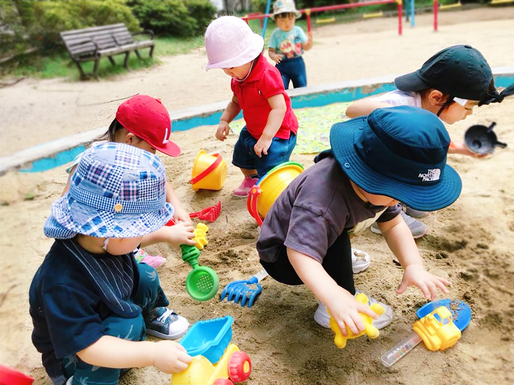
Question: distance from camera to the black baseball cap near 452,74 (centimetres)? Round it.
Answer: 171 cm

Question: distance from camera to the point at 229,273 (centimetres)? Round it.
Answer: 188 cm

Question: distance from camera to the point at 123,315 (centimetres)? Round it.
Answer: 145 cm

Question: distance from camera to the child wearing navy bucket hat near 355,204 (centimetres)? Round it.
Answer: 148 cm

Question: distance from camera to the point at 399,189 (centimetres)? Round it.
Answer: 138 cm

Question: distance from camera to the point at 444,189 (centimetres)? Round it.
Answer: 141 cm

